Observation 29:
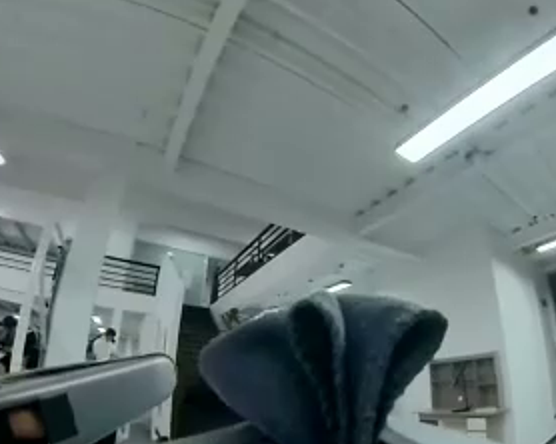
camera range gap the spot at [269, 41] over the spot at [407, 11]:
0.30 meters
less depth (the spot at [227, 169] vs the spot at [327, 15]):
the spot at [327, 15]
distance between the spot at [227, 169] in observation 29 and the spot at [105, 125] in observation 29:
1.10 meters
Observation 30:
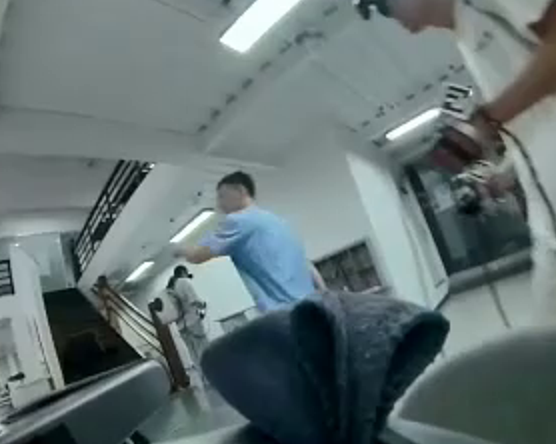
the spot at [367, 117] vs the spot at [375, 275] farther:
the spot at [367, 117]
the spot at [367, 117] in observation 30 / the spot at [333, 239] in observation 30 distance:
1.79 meters
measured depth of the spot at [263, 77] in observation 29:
1.95 meters
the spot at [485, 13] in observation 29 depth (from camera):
1.30 meters
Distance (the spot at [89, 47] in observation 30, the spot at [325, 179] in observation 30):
2.78 meters
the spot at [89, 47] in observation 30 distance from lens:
1.88 meters
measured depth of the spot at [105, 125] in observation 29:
2.36 meters
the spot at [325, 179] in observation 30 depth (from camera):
3.78 meters
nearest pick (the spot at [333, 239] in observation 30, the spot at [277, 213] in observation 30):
the spot at [333, 239] in observation 30
